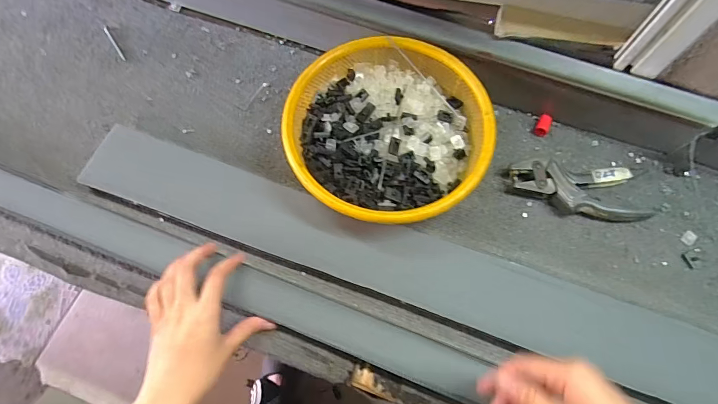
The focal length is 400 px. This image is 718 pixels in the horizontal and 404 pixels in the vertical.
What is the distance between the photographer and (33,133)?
54.6cm

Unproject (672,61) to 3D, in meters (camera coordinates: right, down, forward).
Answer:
(0.362, -0.162, 0.444)

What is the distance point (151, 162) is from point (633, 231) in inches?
24.11

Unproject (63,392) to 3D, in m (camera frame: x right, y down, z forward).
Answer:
(-0.983, 0.636, 1.365)

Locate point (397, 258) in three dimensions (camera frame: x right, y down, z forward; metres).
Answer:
(0.044, 0.064, 0.451)

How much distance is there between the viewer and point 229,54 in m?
0.58

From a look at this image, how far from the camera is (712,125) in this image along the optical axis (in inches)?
17.50

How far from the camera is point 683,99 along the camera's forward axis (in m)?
0.46

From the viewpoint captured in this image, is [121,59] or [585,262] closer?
[585,262]

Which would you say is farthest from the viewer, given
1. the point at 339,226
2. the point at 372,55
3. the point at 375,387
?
the point at 372,55

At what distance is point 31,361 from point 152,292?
145.1 centimetres

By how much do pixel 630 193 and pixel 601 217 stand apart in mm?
70

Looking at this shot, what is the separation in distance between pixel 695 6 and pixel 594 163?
200 millimetres

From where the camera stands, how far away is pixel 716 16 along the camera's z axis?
0.38m

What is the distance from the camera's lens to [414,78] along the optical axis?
0.51m

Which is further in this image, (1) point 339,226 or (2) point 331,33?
(2) point 331,33

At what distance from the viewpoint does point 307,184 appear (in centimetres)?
41.8

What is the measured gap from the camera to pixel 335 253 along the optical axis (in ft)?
1.50

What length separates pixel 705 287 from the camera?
0.46 meters

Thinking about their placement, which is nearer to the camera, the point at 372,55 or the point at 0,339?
the point at 372,55

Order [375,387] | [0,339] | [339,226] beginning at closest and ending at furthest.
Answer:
[375,387] < [339,226] < [0,339]

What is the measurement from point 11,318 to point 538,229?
1862 mm

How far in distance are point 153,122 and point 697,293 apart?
2.347ft
